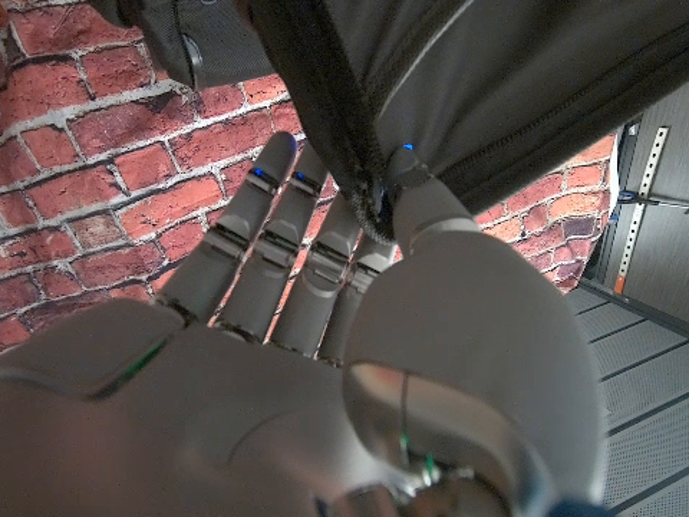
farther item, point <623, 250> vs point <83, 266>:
point <623, 250>
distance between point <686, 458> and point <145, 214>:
2.0 m
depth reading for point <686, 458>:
1.3 m
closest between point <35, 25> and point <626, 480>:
point <35, 25>
